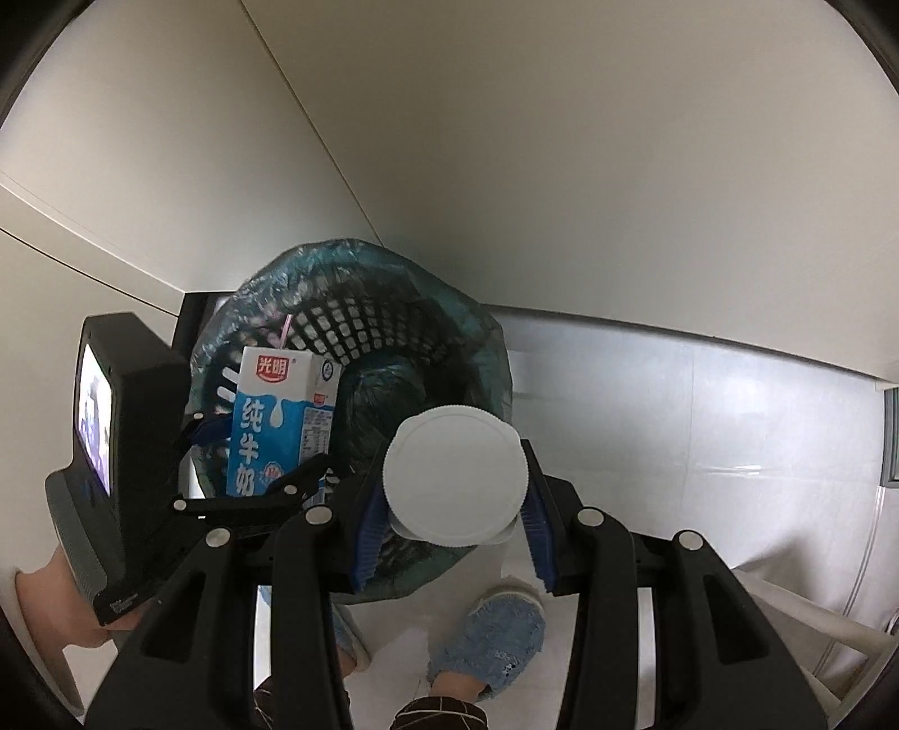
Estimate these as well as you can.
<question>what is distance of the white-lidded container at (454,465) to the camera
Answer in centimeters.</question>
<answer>Looks like 8.5 centimeters.</answer>
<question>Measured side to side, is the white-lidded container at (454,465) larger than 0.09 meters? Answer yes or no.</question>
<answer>no</answer>
